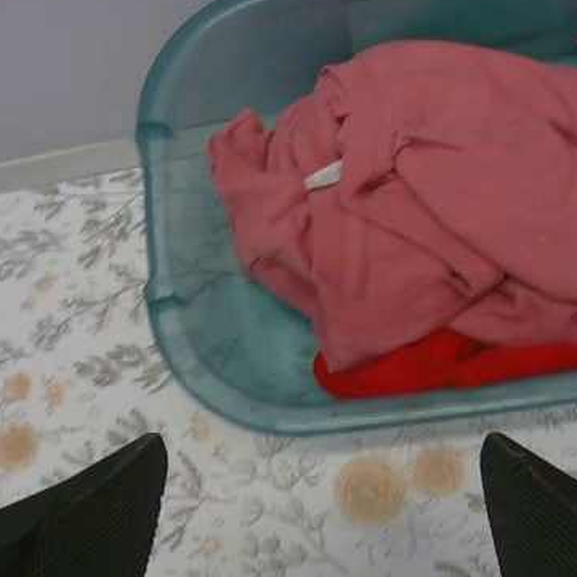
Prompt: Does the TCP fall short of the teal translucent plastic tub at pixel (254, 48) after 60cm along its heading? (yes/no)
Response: No

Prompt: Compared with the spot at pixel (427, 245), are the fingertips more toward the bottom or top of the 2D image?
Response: Bottom

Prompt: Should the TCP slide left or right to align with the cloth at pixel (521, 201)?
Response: Right

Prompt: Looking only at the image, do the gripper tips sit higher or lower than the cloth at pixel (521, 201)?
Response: Lower

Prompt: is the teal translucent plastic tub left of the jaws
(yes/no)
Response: Yes

